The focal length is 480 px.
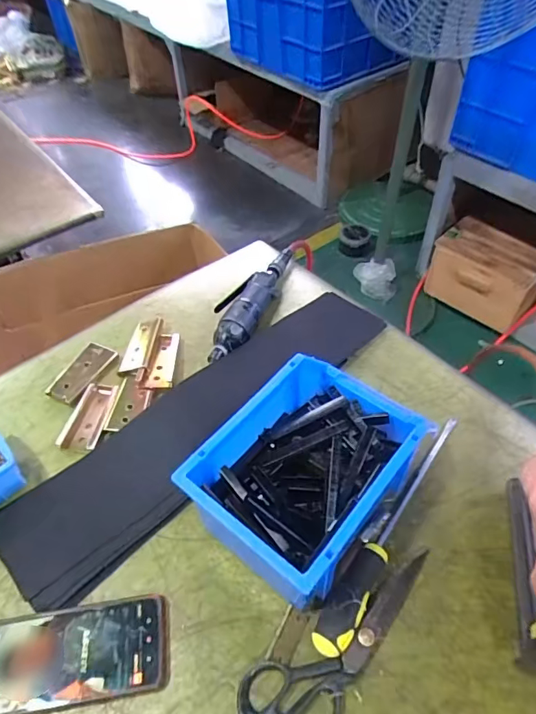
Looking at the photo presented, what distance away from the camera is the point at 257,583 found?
0.47 metres

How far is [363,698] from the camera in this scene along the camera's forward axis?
0.41m

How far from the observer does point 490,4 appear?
1075 mm

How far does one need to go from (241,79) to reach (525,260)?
4.137 feet

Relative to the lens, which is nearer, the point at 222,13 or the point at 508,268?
the point at 508,268

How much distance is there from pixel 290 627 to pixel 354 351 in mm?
351

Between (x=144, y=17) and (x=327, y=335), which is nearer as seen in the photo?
(x=327, y=335)

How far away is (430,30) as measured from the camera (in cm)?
112.4

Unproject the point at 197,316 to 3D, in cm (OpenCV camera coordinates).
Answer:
(-10.7, -6.1, 71.7)

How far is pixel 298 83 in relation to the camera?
69.88 inches

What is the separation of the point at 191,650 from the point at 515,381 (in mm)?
1495

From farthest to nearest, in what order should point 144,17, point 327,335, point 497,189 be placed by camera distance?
1. point 144,17
2. point 497,189
3. point 327,335

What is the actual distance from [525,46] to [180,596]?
136.0 centimetres

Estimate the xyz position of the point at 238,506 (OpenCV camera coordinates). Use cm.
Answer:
(-2.7, 13.9, 44.5)

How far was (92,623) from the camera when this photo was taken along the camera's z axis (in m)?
0.44

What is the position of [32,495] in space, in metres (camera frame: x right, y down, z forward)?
(-0.264, 0.155, 0.534)

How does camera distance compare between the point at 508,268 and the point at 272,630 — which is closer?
the point at 272,630

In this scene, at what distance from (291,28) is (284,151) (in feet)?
2.20

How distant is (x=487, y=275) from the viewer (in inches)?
58.66

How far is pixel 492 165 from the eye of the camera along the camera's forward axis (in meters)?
1.38

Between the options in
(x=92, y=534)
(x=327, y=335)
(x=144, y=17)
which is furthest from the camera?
(x=144, y=17)

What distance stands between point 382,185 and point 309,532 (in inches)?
78.40

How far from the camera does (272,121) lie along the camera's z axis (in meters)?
2.17
